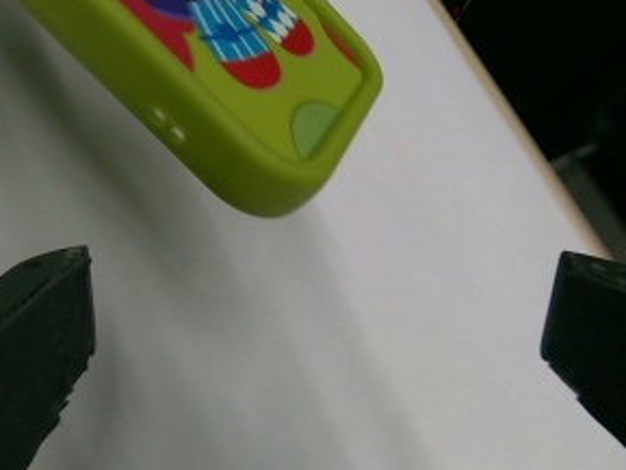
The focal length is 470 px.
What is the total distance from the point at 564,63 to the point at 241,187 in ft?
4.237

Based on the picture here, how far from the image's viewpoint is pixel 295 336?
0.163m

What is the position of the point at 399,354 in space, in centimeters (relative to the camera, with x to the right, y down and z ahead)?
(3.4, 4.7, 19.2)

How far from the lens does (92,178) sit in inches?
5.50

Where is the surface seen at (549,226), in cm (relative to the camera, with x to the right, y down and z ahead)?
(16.2, -0.6, 33.9)

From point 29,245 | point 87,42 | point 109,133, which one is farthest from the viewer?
point 109,133

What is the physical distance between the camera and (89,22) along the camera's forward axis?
0.079 meters

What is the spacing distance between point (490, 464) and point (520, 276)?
12.0 centimetres

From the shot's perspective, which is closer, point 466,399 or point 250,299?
point 250,299

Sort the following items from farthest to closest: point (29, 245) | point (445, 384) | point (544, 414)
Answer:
point (544, 414)
point (445, 384)
point (29, 245)

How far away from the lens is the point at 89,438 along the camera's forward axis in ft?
0.365

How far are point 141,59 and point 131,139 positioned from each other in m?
0.082

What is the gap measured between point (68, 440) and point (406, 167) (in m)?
0.203

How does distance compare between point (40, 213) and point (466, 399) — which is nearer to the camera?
point (40, 213)

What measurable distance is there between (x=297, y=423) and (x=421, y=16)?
1.076 feet

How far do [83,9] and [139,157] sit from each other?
0.078m

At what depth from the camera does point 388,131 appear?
0.262 metres

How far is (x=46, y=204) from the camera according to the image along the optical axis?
0.128m

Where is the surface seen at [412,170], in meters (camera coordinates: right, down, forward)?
(0.053, -0.035, 0.260)

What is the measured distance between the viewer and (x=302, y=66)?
0.364 ft

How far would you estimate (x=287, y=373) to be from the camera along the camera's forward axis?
15.5 cm

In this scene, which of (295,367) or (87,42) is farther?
(295,367)

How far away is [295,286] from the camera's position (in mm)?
173
